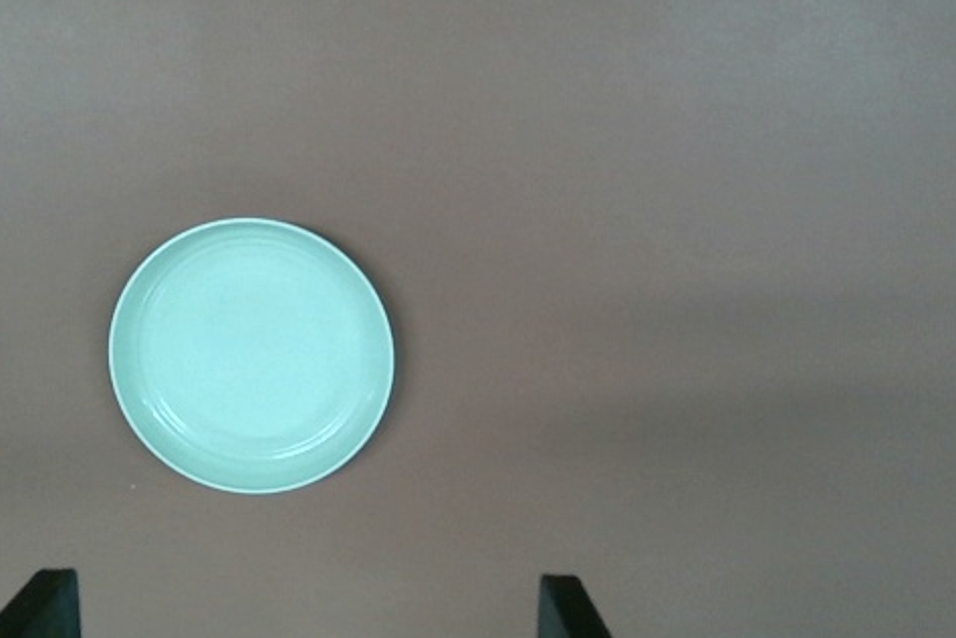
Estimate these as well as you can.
### What's the z-distance of the blue plate from the camera? Tell me briefly.
About 56.2 cm from the camera.

### Width across the blue plate, please. Tell me briefly.
19.9 cm or so.

